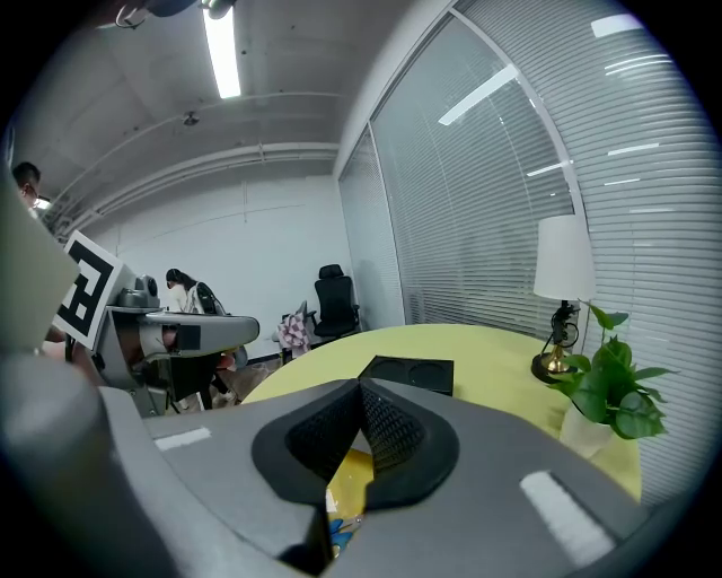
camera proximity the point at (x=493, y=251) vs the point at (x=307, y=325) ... point at (x=493, y=251)
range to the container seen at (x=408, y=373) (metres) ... 0.35
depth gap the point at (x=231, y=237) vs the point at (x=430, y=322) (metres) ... 0.88
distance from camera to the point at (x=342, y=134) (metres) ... 1.68
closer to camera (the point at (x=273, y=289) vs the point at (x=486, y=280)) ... point at (x=486, y=280)
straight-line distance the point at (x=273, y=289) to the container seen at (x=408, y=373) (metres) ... 2.24
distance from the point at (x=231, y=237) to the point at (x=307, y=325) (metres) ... 1.59
